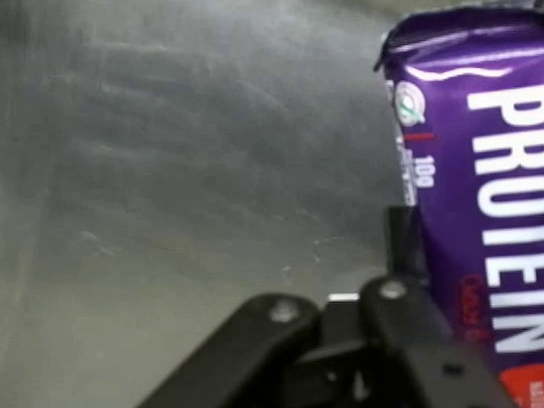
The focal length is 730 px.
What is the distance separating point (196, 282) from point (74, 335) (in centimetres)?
7.4

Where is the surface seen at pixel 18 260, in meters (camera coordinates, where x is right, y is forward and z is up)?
(-0.125, 0.387, -0.028)

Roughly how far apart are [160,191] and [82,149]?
0.042 m

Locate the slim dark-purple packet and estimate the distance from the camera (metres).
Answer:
[496,171], 0.141 metres

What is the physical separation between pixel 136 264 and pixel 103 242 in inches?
0.76

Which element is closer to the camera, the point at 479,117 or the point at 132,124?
the point at 479,117

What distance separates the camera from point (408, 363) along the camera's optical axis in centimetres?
9.7

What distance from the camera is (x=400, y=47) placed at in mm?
146

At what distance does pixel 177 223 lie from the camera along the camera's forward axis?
362 millimetres

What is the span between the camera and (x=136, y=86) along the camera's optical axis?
0.345m

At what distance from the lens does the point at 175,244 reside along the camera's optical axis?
366mm

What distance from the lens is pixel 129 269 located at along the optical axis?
1.234 ft

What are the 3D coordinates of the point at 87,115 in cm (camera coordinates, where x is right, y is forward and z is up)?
(-8.5, 35.4, 4.2)

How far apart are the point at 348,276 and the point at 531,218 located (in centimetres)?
21.0

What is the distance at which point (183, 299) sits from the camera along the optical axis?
375 mm

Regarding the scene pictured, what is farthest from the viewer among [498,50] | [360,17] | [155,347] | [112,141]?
[155,347]

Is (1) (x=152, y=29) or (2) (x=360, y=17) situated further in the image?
(1) (x=152, y=29)

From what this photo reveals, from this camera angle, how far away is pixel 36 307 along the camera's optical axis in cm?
39.4
